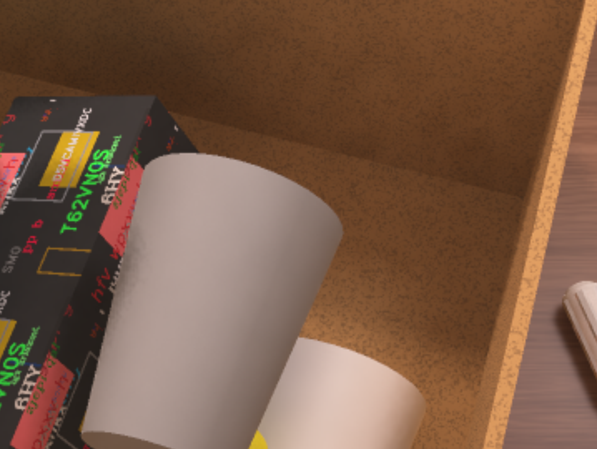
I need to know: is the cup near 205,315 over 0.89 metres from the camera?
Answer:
No
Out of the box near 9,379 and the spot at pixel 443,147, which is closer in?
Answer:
box near 9,379
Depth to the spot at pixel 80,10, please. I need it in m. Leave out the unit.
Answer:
0.569
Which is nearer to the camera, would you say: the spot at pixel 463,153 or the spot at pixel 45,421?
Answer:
spot at pixel 45,421
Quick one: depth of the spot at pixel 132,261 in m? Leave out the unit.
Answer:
0.422
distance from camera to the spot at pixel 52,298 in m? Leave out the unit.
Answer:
0.476
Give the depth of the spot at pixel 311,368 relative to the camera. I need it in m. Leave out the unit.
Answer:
0.472
